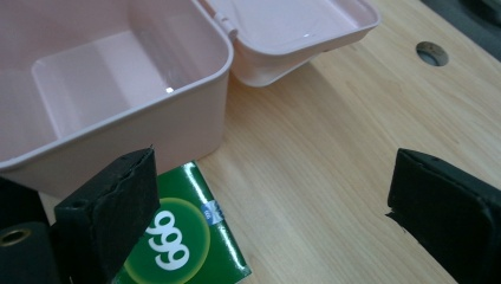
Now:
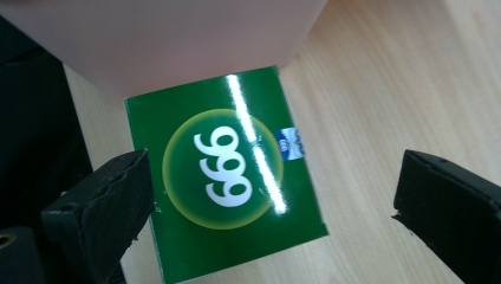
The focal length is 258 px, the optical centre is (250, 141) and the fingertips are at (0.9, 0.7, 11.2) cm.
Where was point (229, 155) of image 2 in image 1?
[169, 231]
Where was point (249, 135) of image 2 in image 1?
[182, 213]
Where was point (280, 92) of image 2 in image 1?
[201, 178]
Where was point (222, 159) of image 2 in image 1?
[164, 235]
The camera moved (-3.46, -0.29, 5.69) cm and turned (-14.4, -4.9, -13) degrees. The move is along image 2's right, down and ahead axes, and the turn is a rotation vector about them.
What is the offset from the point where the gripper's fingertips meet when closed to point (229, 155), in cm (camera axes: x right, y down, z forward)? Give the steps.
Match in image 1: (169, 231)
Lens distortion: small
Without the rotation = (169, 231) rotated by (14.4, 4.9, 13) degrees = (186, 146)
Disparity in x = 186 - 229 = -43 px
Pixels from centre = 186 - 250 = -64 px
Depth = (focal length × move right - pixels from centre × move ahead) / disparity = (258 × (-3.46) - (-64) × 5.69) / (-43) = (-892.68 - (-364.16)) / (-43) = -528.52 / (-43) = 12.3 cm
Right of the camera = (x - centre x) × depth / focal length = (229 - 250) × 12.3 / 258 = -1.0 cm
Down from the camera = (y - centre y) × depth / focal length = (155 - 141) × 12.3 / 258 = 0.7 cm
From the fingertips = (right, down, depth) - fingertips = (-1.0, 0.7, 12.3) - (0.9, 0.7, 11.2) = (-1.9, 0.0, 1.1) cm
Between the fingers? maybe
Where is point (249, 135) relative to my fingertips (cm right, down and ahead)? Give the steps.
Match in image 1: (182, 213)
Lens distortion: small
Without the rotation = (182, 213) rotated by (14.4, 4.9, 13) degrees = (200, 132)
Disparity in x = 200 - 249 = -49 px
Pixels from centre = 200 - 250 = -50 px
Depth = (focal length × move right - pixels from centre × move ahead) / disparity = (258 × (-3.46) - (-50) × 5.69) / (-49) = (-892.68 - (-284.5)) / (-49) = -608.18 / (-49) = 12.4 cm
Right of the camera = (x - centre x) × depth / focal length = (249 - 250) × 12.4 / 258 = 0.0 cm
Down from the camera = (y - centre y) × depth / focal length = (135 - 141) × 12.4 / 258 = -0.3 cm
From the fingertips = (right, down, depth) - fingertips = (0.0, -0.3, 12.4) - (0.9, 0.7, 11.2) = (-0.9, -1.0, 1.2) cm
Between the fingers? maybe
